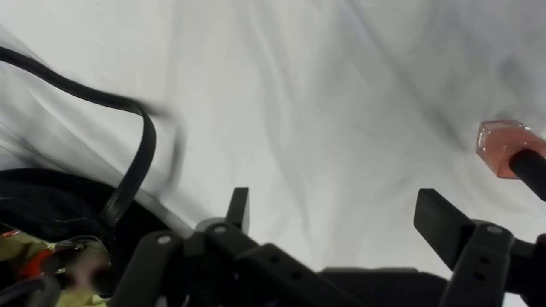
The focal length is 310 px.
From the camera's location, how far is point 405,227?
0.965 ft

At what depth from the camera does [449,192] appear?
27.1 cm

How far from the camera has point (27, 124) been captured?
33.7 centimetres

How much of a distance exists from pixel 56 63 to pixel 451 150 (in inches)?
14.52

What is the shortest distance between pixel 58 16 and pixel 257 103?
19.7 cm

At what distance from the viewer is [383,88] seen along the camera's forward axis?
0.247m

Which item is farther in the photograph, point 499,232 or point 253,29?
point 253,29

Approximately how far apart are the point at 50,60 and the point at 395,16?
31.4 centimetres

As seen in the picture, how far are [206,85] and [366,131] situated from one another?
146mm

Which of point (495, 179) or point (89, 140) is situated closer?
point (495, 179)

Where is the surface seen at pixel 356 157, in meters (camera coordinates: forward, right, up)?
(0.276, 0.072, -0.002)

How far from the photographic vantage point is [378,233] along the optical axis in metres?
0.303

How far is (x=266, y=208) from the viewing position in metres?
0.320

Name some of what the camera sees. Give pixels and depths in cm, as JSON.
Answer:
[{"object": "nail polish", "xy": [507, 146], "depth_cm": 20.9}]

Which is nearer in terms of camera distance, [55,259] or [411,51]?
[411,51]

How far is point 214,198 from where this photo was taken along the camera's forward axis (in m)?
0.330

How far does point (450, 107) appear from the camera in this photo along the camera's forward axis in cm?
24.2

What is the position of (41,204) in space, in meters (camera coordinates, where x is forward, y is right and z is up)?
(0.284, -0.212, -0.044)
